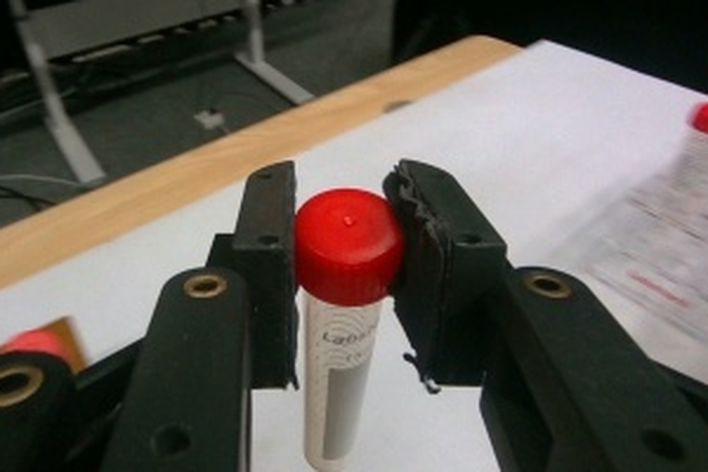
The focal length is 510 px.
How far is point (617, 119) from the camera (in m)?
0.522
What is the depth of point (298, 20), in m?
2.373
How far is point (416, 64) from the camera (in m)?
0.675
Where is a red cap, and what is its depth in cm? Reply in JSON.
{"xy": [348, 232], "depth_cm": 8.6}
